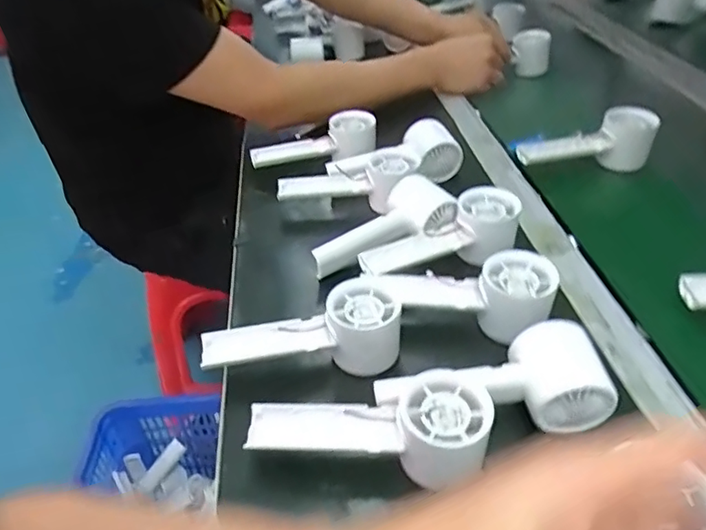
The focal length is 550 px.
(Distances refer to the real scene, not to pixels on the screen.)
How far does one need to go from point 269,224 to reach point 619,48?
2.215 feet

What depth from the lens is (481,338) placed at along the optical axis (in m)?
0.499

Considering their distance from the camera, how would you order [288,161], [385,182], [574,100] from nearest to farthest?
1. [385,182]
2. [288,161]
3. [574,100]

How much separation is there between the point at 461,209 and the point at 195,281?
0.652 meters

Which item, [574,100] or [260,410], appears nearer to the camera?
[260,410]

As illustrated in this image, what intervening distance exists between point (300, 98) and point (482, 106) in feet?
1.098

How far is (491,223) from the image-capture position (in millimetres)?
523

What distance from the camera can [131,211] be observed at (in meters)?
0.915

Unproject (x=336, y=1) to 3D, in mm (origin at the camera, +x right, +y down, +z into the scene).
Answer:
(-34, -515, 1068)

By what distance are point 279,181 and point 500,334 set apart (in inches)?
11.87

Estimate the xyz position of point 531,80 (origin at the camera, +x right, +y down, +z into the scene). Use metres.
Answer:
(0.297, -0.307, 0.933)

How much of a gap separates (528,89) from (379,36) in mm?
282

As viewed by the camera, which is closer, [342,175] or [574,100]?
[342,175]

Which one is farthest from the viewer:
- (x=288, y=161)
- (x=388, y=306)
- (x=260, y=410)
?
(x=288, y=161)

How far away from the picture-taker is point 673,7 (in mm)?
1109

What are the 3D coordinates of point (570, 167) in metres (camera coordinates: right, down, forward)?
(0.261, -0.117, 0.677)

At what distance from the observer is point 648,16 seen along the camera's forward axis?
1148mm

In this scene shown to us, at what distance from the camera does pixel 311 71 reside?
0.752m

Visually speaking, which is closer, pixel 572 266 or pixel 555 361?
pixel 555 361

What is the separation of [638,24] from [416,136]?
0.837m

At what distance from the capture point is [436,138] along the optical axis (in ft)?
2.075

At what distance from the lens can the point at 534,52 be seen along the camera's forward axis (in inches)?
35.70

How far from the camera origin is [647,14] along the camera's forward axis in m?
1.148
